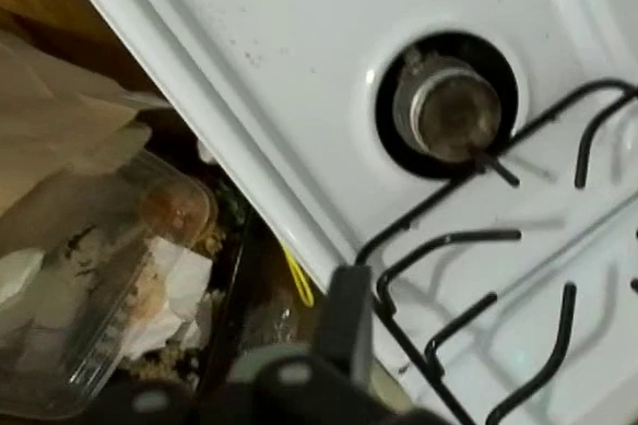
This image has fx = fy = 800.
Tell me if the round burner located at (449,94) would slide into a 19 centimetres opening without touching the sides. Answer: yes
